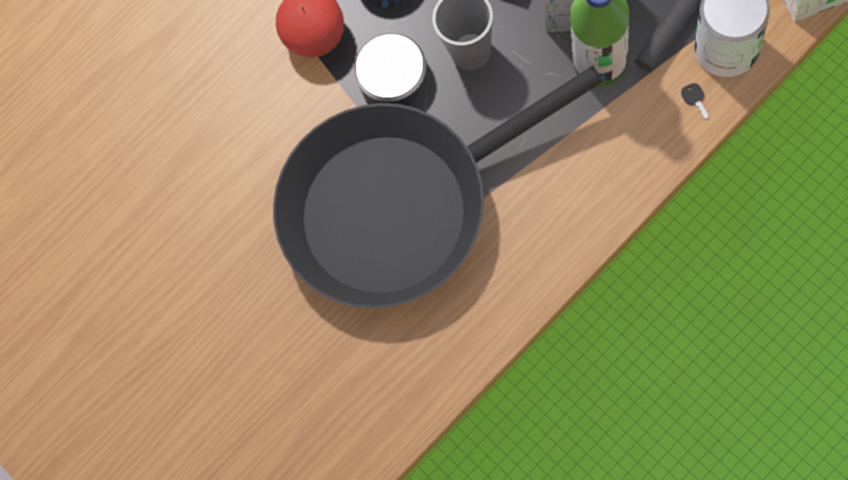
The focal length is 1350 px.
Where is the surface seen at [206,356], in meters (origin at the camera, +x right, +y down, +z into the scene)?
(-0.248, 0.133, 1.541)

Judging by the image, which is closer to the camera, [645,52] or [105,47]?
[645,52]

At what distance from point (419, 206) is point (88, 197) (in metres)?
0.400

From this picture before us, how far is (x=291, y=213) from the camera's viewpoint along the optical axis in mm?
1548

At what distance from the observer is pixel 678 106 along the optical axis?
1.545 metres

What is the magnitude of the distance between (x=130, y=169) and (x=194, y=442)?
34.0cm

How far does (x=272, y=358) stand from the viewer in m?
1.530

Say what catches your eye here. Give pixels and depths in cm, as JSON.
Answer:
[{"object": "pan", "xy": [390, 198], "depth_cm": 155.7}]

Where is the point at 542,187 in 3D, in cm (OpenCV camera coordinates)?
(13.5, -6.0, 154.1)

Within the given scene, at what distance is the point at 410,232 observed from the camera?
154.3cm

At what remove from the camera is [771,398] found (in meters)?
2.190

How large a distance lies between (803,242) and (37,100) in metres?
1.268

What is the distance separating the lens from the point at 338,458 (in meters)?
1.491

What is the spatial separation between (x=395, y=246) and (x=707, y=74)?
40.9 cm

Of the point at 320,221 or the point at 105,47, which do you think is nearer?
the point at 320,221

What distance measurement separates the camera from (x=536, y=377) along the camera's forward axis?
2.249 metres

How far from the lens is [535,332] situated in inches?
59.00
